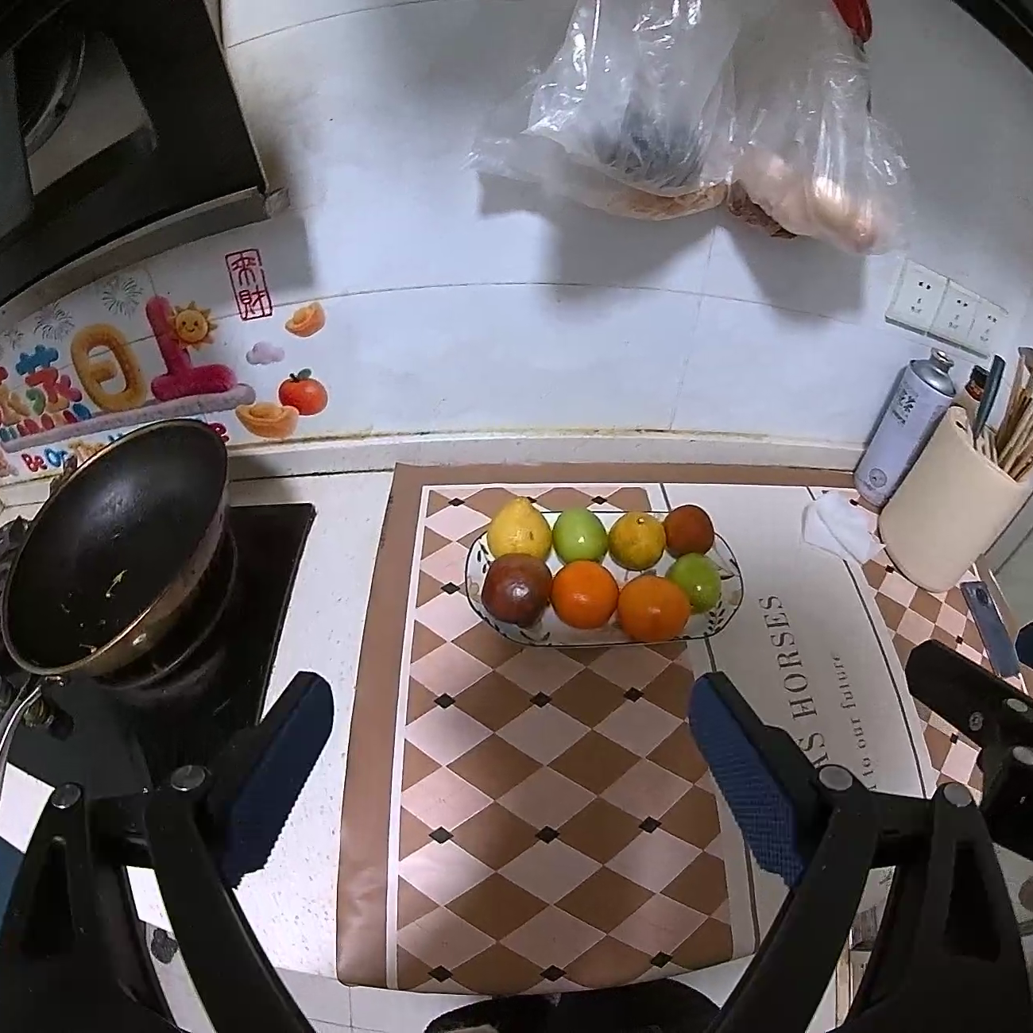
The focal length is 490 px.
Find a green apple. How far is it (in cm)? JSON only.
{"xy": [577, 532], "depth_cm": 45.9}
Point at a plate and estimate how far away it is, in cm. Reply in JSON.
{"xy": [551, 632], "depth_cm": 43.9}
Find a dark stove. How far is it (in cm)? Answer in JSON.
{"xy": [118, 740], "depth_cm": 34.8}
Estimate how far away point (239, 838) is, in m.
0.063
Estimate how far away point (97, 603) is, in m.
0.388
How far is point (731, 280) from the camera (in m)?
0.419
